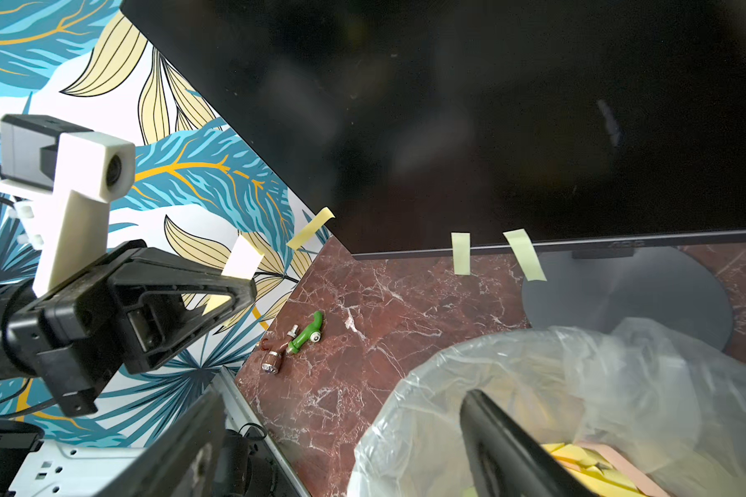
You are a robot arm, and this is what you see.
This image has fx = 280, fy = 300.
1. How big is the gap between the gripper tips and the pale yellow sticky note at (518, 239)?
11.0 inches
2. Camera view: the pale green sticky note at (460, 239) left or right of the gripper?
right
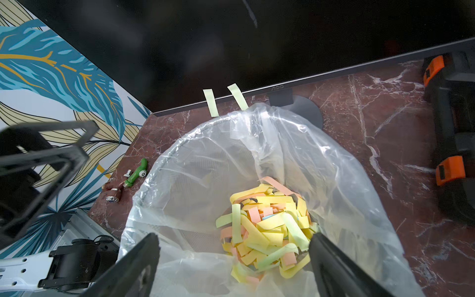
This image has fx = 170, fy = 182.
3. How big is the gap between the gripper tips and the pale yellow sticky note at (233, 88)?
11.3 inches
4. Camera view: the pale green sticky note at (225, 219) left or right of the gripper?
left
